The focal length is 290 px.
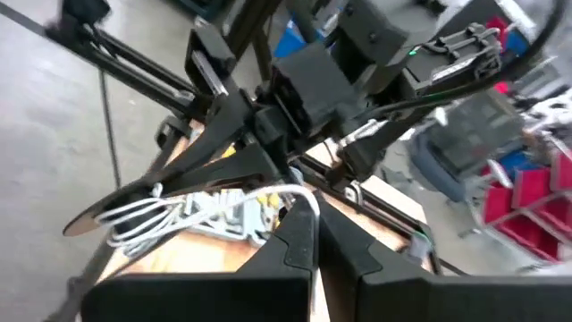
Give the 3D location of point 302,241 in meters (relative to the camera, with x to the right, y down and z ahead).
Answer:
(0.004, 0.020, 0.071)

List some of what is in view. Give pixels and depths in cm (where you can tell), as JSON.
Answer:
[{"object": "white cord", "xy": [306, 192]}, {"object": "reel", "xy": [142, 219], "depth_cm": 16.3}]

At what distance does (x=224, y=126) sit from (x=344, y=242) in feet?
0.46

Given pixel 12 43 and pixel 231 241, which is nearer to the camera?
pixel 231 241

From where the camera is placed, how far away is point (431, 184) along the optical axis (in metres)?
2.05

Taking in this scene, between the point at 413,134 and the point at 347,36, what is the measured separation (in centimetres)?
223.0

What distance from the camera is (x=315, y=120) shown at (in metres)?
0.17

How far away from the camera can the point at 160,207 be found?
171mm

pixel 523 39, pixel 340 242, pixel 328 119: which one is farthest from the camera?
pixel 523 39

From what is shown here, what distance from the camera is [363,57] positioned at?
0.20 m

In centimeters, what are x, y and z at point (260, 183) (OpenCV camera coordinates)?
(-1.9, 1.5, 20.7)

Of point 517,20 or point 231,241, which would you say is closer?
point 231,241

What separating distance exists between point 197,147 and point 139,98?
4.930ft

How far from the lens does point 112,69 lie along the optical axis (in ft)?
1.73

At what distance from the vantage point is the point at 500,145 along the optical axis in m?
2.21

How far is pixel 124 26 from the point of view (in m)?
1.72

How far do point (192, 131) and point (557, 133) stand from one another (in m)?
3.53

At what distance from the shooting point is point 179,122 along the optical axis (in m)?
0.55
